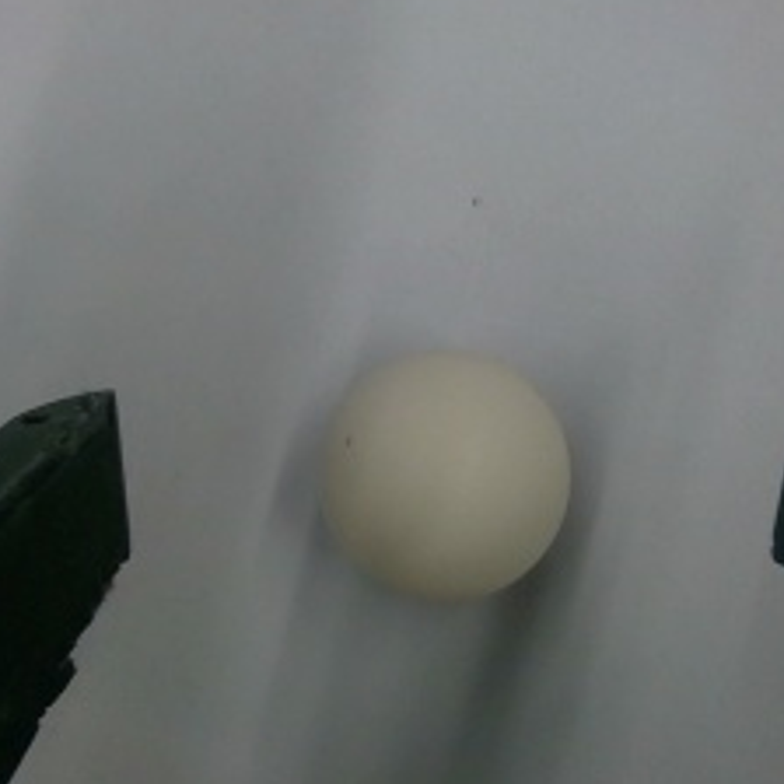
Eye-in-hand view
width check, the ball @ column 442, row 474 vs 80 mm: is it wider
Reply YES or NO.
NO

